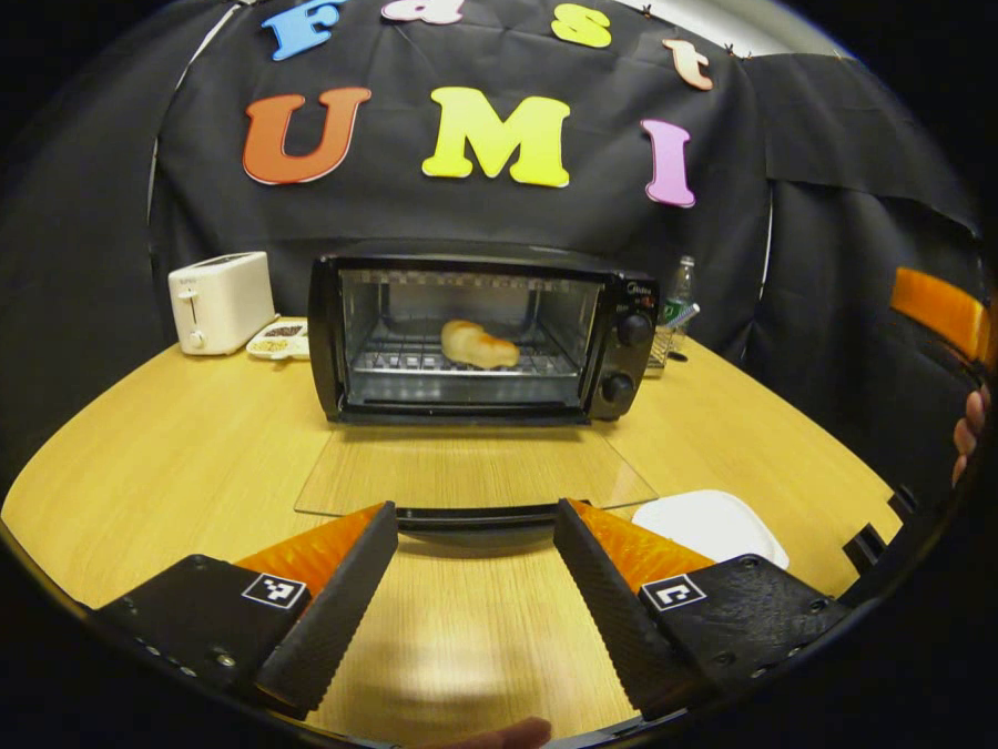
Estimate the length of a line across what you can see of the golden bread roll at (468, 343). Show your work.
Actual size ≈ 8.3 cm
Edge pixels: (440, 335), (518, 357)
Apparent size = √((518 - 440)² + (357 - 335)²) = 81 px
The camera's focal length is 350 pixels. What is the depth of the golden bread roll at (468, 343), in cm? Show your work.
Distance = focal length · actual size / apparent size = 350 · 8.3 / 81 = 35.9 cm
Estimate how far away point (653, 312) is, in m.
0.308
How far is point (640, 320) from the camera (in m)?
0.303
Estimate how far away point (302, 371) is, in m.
0.438
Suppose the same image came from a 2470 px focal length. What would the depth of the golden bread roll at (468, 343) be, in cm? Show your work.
Distance = focal length · actual size / apparent size = 2470 · 8.3 / 81 = 253.1 cm
